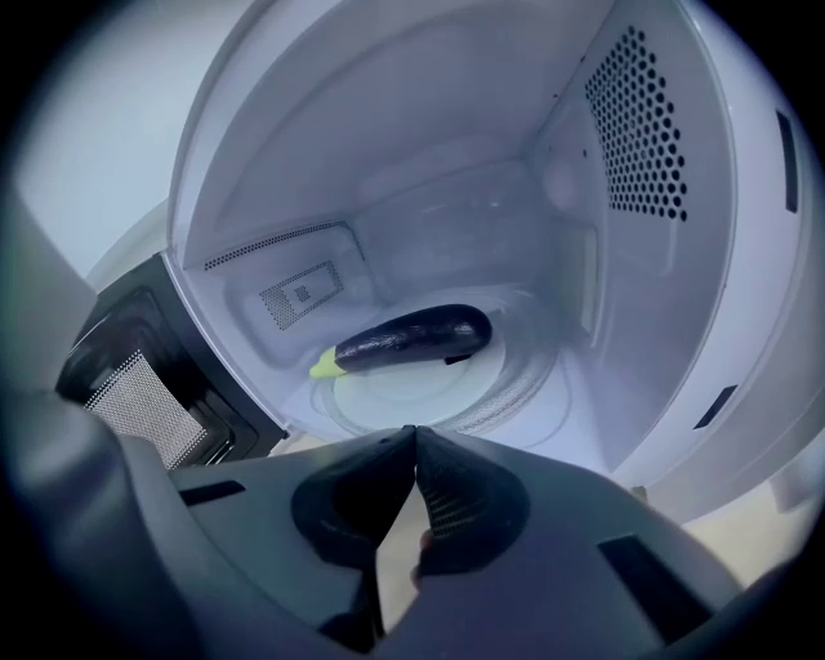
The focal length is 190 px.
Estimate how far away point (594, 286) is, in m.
0.097
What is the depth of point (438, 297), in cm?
30.6
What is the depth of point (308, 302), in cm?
25.6
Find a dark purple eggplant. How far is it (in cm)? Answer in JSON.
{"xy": [409, 338], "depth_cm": 14.4}
